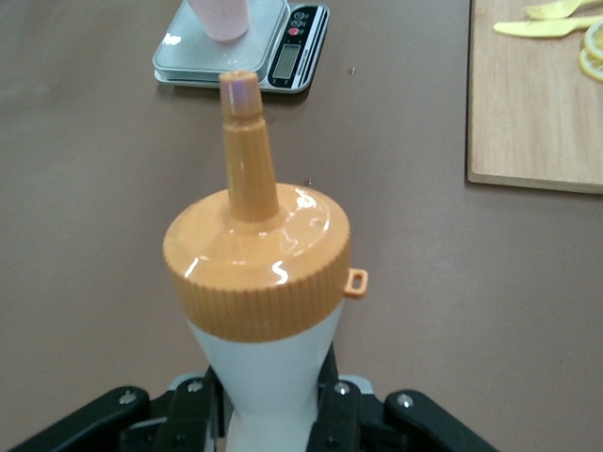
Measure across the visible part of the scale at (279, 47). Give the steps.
Real size ≈ 20.0 cm
Edges: (164, 37), (320, 49)
Apparent size = √((320 − 164)² + (49 − 37)²) = 156 px
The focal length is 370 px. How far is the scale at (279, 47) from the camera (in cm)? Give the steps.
Depth = focal length × real size ÷ apparent size = 370 × 20.0 ÷ 156 = 47.4 cm
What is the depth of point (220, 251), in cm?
8.4
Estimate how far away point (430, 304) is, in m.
0.32
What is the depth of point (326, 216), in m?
0.10
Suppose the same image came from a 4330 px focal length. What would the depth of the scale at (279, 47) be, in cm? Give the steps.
Depth = focal length × real size ÷ apparent size = 4330 × 20.0 ÷ 156 = 555.1 cm
